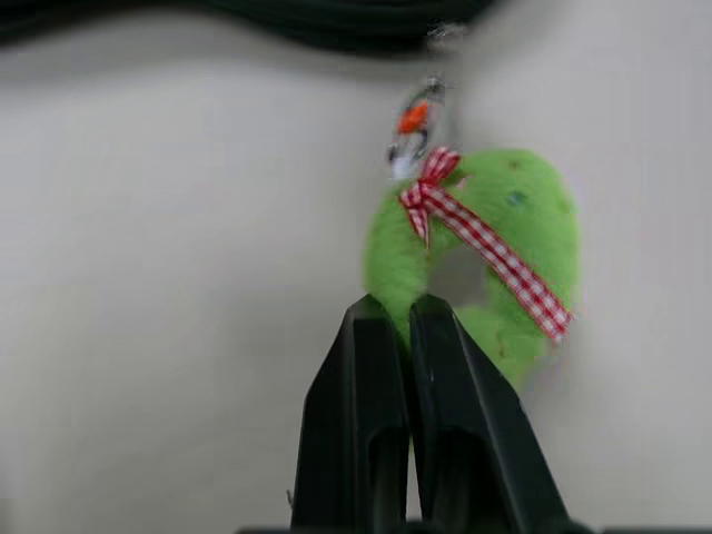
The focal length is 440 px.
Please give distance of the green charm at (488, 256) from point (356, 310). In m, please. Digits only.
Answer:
0.04
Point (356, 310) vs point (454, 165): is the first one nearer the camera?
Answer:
yep
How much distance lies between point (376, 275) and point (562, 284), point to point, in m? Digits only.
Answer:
0.04
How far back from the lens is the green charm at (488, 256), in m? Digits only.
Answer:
0.10
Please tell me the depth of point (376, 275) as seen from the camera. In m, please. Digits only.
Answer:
0.09
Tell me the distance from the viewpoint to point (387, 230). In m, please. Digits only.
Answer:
0.09
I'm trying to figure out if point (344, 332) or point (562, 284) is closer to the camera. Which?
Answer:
point (344, 332)
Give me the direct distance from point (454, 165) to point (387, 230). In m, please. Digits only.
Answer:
0.03
